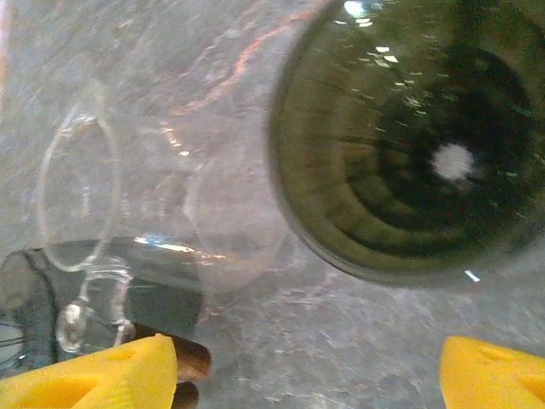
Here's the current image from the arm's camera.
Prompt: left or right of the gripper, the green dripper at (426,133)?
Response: Right.

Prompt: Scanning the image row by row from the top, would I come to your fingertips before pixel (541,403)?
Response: Yes.

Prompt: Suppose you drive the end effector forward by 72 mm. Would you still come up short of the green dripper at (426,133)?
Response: Yes.

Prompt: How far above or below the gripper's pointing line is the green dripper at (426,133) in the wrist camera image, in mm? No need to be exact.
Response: 31 mm up.

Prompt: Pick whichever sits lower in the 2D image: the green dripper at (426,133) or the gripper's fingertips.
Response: The gripper's fingertips.

